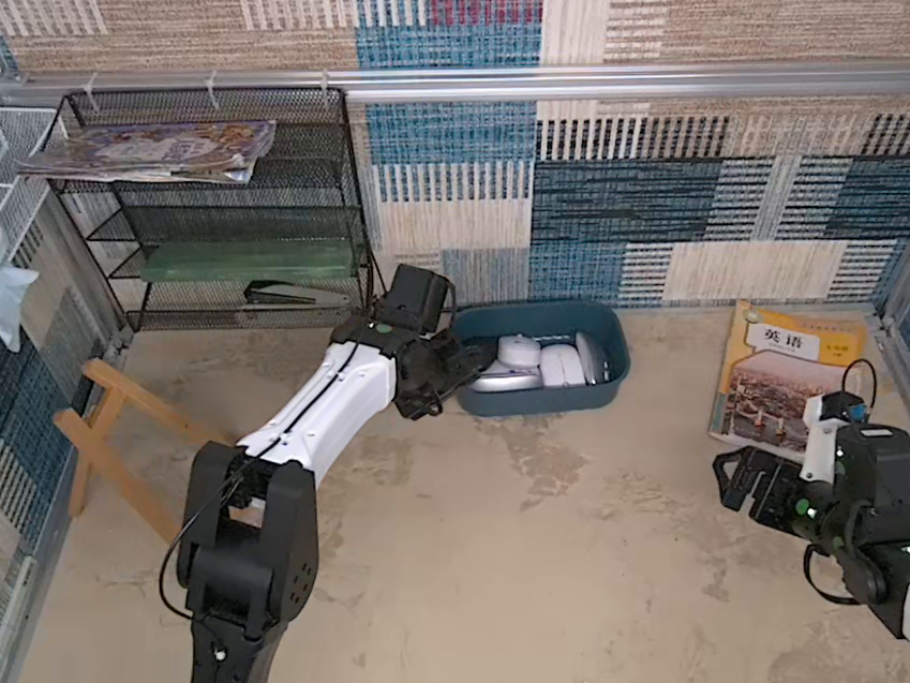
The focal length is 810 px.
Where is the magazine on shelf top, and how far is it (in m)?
(151, 145), 0.918 m
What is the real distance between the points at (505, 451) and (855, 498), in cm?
47.9
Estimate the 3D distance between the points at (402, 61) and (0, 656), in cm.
84.0
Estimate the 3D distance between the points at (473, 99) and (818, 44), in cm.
40.6
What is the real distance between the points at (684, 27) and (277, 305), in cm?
61.2
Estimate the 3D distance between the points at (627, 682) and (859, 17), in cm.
78.9
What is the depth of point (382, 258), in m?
1.174
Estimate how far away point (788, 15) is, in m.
0.914
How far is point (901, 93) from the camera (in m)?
0.998
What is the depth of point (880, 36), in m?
0.940
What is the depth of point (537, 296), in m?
1.245
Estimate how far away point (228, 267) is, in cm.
99.8
